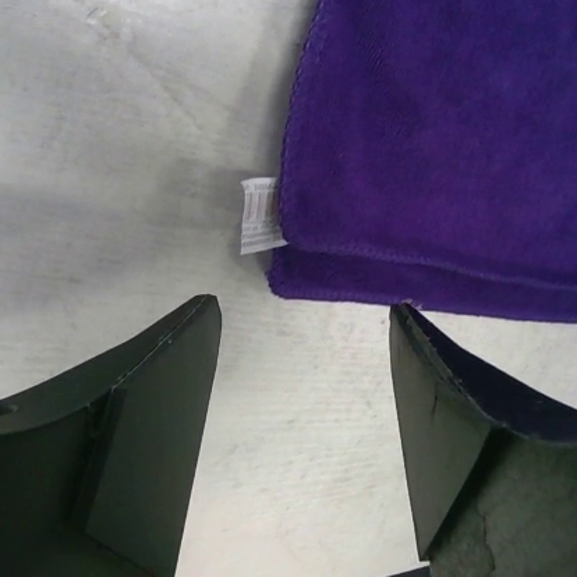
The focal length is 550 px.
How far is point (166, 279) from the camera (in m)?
0.185
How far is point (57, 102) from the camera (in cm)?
14.8
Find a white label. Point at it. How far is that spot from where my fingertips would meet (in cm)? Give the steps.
Where the fingertips would meet: pixel (302, 312), depth ≈ 14.9 cm
White label: pixel (262, 234), depth ≈ 19.1 cm
Forward = object depth − fingertip depth = 19.1 − 14.9 = 4.2 cm
Right of the fingertips ≈ -1.5 cm
Down from the fingertips ≈ -2.2 cm
Distance = √(forward² + right² + down²) = √(4.2² + (-1.5)² + (-2.2)²) = 5.0 cm
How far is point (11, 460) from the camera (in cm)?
5.3
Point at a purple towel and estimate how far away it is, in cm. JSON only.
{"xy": [533, 85], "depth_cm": 22.6}
